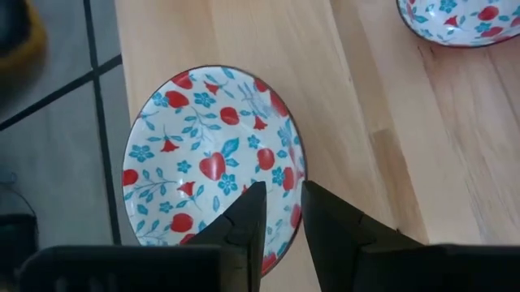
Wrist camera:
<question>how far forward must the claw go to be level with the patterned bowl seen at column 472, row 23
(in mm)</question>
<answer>180</answer>
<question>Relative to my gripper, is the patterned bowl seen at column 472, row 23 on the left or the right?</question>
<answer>right</answer>
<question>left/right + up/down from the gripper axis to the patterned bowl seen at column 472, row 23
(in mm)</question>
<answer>191 right, then 83 up</answer>
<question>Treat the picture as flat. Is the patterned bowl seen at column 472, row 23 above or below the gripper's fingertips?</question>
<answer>above</answer>
